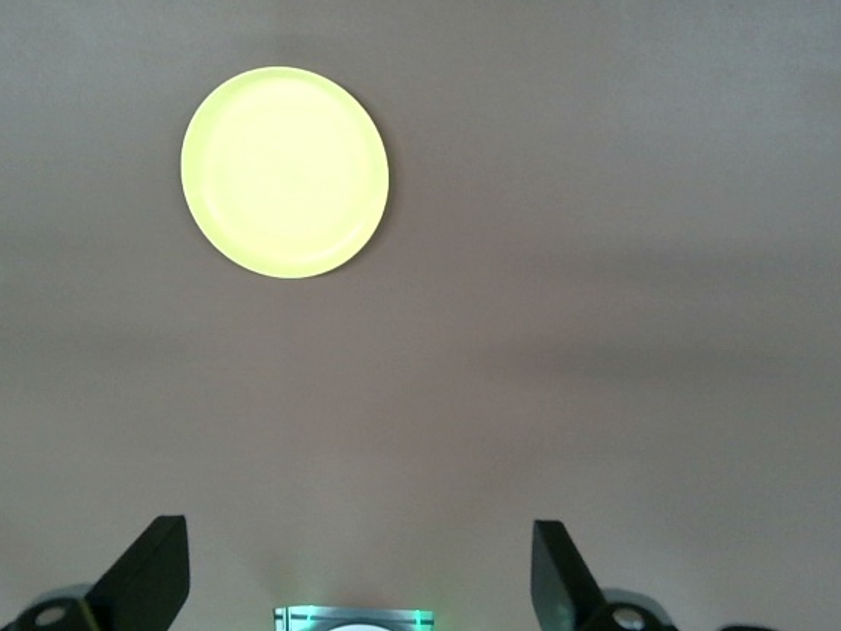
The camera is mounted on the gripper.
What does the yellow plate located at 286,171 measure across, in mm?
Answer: ~188 mm
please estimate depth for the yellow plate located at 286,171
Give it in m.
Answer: ~0.537 m
